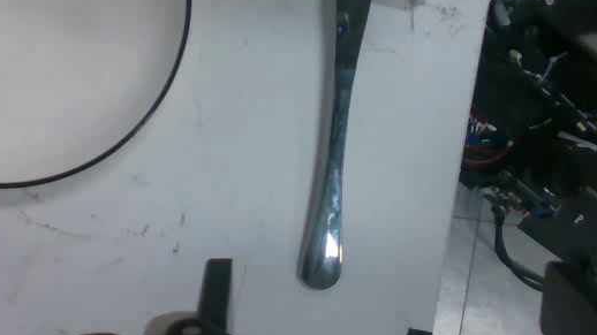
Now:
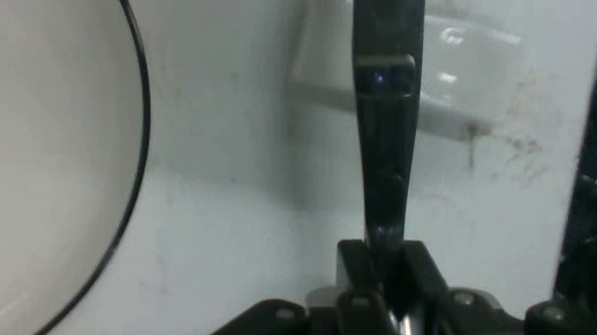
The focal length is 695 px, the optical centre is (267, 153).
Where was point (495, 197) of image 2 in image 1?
[428, 49]
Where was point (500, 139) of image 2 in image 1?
[432, 7]
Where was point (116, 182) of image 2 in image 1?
[166, 46]
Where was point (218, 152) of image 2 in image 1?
[235, 24]
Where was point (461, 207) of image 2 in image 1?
[405, 57]
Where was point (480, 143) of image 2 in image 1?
[417, 11]
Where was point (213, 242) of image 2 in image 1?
[234, 87]
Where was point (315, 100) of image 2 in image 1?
out of view
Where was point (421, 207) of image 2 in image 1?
[378, 58]
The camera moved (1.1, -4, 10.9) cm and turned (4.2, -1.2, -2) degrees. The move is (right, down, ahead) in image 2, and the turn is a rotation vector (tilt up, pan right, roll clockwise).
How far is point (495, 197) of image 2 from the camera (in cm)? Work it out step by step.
Same point in image 1: (428, 49)
Lens distortion: small
Corrected for the turn = (428, 49) rotated by (-4.2, 1.2, 2) degrees = (445, 106)
Shift in y = 106 − 197 = -91 px
Pixels from centre = 106 − 153 = -47 px
Depth = (focal length × move down − pixels from centre × move ahead) / shift = (695 × (-4) − (-47) × 10.9) / (-91) = (-2780 − (-512.3)) / (-91) = -2267.7 / (-91) = 24.9 cm
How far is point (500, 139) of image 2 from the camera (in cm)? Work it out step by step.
Same point in image 1: (432, 7)
Lens distortion: small
Corrected for the turn = (432, 7) rotated by (-4.2, 1.2, 2) degrees = (449, 65)
Shift in y = 65 − 139 = -74 px
Pixels from centre = 65 − 153 = -88 px
Depth = (focal length × move down − pixels from centre × move ahead) / shift = (695 × (-4) − (-88) × 10.9) / (-74) = (-2780 − (-959.2)) / (-74) = -1820.8 / (-74) = 24.6 cm
